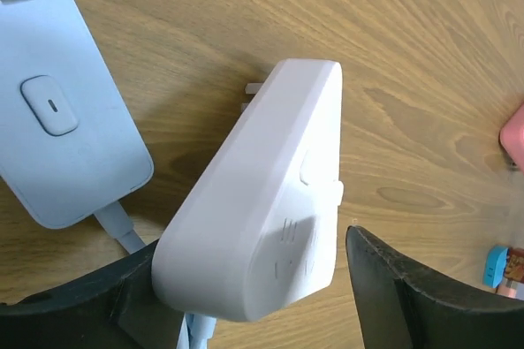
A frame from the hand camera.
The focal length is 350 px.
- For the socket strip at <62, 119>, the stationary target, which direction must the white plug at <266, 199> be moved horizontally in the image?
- left
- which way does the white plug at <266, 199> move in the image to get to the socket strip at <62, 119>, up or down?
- up
